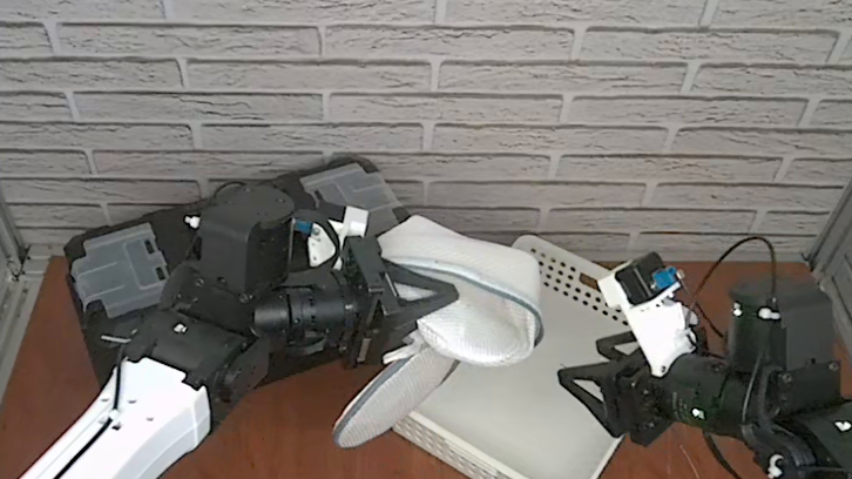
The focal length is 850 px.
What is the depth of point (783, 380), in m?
0.583
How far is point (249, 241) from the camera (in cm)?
58.3
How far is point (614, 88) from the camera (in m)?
1.062
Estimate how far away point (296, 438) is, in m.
1.039
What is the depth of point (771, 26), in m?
0.988
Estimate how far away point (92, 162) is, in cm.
115.1
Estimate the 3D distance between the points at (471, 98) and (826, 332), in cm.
60.4
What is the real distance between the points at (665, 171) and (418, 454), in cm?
52.8
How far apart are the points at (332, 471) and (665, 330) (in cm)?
46.9
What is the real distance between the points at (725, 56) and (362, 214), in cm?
56.0
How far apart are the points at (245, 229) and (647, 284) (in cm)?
31.1
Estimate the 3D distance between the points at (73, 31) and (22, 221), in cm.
33.3
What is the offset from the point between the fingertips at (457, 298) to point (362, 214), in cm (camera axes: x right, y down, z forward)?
-8.2, -7.6, 2.6
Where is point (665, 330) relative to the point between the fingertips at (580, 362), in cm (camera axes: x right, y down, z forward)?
4.2, -2.8, -10.7
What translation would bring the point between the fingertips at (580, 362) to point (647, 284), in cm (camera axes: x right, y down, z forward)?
2.3, -6.3, -12.2
